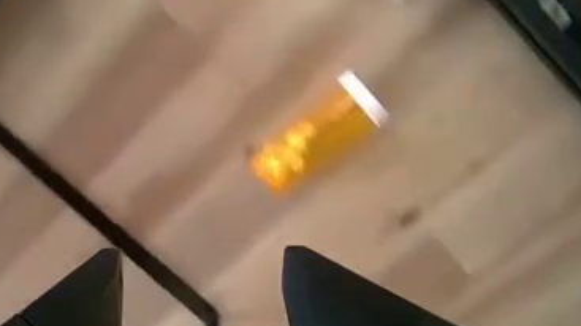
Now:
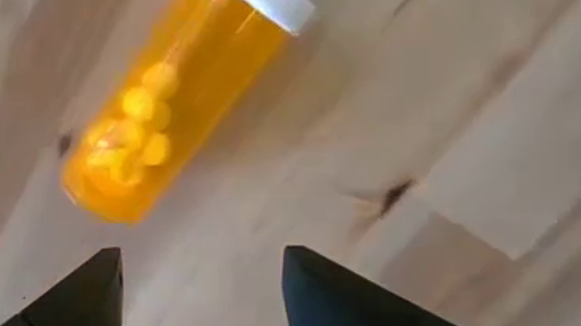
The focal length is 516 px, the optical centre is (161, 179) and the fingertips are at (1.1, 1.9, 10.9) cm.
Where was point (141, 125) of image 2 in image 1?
[293, 150]
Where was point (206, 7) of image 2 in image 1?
[340, 104]
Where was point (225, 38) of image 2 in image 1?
[344, 120]
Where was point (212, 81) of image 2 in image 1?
[335, 138]
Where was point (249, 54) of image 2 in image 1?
[356, 131]
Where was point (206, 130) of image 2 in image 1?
[321, 162]
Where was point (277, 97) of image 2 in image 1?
[360, 155]
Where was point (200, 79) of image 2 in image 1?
[327, 136]
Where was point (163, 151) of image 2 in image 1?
[303, 163]
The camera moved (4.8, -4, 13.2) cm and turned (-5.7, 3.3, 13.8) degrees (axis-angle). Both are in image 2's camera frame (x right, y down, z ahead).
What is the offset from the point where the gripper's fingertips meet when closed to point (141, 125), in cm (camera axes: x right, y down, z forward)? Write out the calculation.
In image 1: (293, 150)
Lens distortion: small
Corrected for the turn = (293, 150) rotated by (5.7, -3.3, -13.8) degrees = (247, 72)
Shift in x = 247 − 141 = 106 px
Pixels from centre = 247 − 161 = 86 px
Depth = (focal length × move right − pixels from centre × move ahead) / shift = (516 × 4.8 − 86 × 13.2) / 106 = (2476.8 − 1135.2) / 106 = 1341.6 / 106 = 12.7 cm
Right of the camera = (x − centre x) × depth / focal length = (141 − 161) × 12.7 / 516 = -0.5 cm
Down from the camera = (y − centre y) × depth / focal length = (125 − 179) × 12.7 / 516 = -1.3 cm
From the fingertips = (right, down, depth) − fingertips = (-0.5, -1.3, 12.7) − (1.1, 1.9, 10.9) = (-1.6, -3.2, 1.8) cm
Would the fingertips close on that exact spot? no
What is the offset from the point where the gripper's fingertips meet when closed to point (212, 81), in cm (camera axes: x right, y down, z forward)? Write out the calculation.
In image 1: (335, 138)
Lens distortion: small
Corrected for the turn = (335, 138) rotated by (5.7, -3.3, -13.8) degrees = (285, 50)
Shift in x = 285 − 212 = 73 px
Pixels from centre = 285 − 161 = 124 px
Depth = (focal length × move right − pixels from centre × move ahead) / shift = (516 × 4.8 − 124 × 13.2) / 73 = (2476.8 − 1636.8) / 73 = 840 / 73 = 11.5 cm
Right of the camera = (x − centre x) × depth / focal length = (212 − 161) × 11.5 / 516 = 1.1 cm
Down from the camera = (y − centre y) × depth / focal length = (81 − 179) × 11.5 / 516 = -2.2 cm
From the fingertips = (right, down, depth) − fingertips = (1.1, -2.2, 11.5) − (1.1, 1.9, 10.9) = (0.0, -4.1, 0.6) cm
Would the fingertips close on that exact spot? no
